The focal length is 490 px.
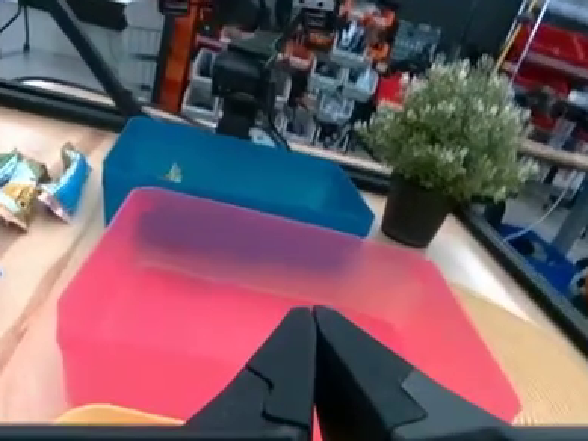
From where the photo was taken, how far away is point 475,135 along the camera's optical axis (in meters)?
0.521

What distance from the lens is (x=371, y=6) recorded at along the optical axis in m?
2.124

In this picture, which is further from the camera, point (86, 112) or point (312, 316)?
point (86, 112)

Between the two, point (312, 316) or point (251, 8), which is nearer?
point (312, 316)

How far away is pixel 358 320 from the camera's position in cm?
42.6

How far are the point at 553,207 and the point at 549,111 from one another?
40.80 inches

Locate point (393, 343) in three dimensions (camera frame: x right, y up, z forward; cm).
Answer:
(8.2, -10.3, 40.9)

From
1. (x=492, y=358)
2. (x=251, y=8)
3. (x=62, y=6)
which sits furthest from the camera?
(x=62, y=6)

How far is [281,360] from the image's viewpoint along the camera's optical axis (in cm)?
7.6

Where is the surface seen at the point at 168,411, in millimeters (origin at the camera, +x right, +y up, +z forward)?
(-69, -105, 261)

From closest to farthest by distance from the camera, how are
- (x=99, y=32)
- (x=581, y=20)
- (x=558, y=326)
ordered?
1. (x=558, y=326)
2. (x=99, y=32)
3. (x=581, y=20)

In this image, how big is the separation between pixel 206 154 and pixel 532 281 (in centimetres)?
41.4

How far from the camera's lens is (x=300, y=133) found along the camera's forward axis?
2352 mm

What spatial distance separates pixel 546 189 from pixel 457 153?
142.06 inches

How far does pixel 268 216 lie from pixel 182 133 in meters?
0.221

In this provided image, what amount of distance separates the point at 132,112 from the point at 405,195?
39.2 cm

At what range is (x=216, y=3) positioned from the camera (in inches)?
18.76

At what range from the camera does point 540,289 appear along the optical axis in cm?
57.9

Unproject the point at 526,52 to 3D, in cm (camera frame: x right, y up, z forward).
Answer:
(162.3, 117.7, 358.7)

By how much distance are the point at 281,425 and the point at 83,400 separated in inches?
9.47

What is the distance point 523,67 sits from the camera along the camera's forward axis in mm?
3640

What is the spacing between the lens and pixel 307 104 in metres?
2.276
